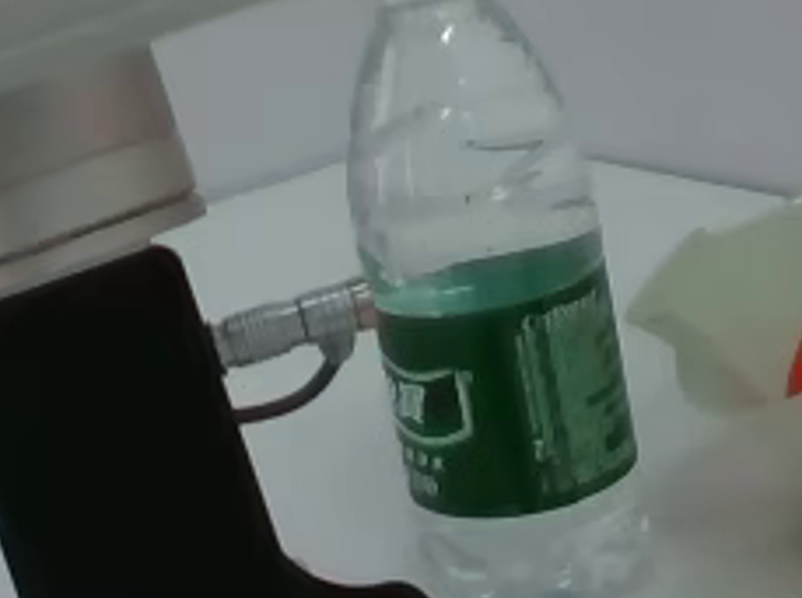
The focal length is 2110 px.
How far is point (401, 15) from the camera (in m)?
0.502
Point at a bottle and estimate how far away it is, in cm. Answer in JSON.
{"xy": [467, 176], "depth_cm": 49.6}
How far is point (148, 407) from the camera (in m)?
0.333
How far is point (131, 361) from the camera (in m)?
0.332
